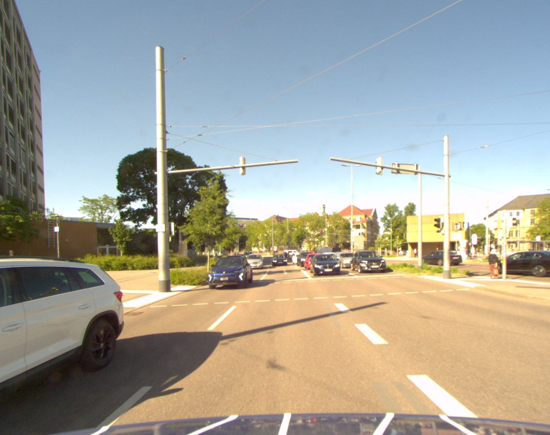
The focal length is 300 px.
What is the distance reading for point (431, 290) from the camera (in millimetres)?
11851

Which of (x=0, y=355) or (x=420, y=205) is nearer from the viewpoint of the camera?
(x=0, y=355)

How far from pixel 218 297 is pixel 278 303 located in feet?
10.3

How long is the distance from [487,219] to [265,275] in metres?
27.7

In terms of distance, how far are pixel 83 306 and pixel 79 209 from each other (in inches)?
3601

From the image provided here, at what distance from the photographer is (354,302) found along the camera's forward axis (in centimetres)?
994

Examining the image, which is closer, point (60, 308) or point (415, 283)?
point (60, 308)

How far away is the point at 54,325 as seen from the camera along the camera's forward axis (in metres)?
3.62

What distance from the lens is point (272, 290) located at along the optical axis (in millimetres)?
14017

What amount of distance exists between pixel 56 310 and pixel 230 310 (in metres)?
6.12

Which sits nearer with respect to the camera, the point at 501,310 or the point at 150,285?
the point at 501,310

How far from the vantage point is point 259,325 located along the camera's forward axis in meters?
7.22

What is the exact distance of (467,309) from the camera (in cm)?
797

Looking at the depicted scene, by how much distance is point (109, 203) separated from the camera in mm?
79740

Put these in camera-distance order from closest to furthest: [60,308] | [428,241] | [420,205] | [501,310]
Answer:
1. [60,308]
2. [501,310]
3. [420,205]
4. [428,241]

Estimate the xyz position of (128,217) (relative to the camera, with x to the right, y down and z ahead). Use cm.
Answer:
(-2762, 31, 5938)

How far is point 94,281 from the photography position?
189 inches

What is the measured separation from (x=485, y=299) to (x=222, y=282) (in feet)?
34.0

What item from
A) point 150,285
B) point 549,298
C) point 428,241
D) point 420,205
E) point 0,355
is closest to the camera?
point 0,355

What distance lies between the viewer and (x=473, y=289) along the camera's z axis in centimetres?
1141

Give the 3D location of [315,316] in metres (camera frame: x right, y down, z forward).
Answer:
(1.12, 2.70, 7.95)

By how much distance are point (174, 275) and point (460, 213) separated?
1957 inches

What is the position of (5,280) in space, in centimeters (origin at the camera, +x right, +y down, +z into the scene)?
(-294, 70, 339)
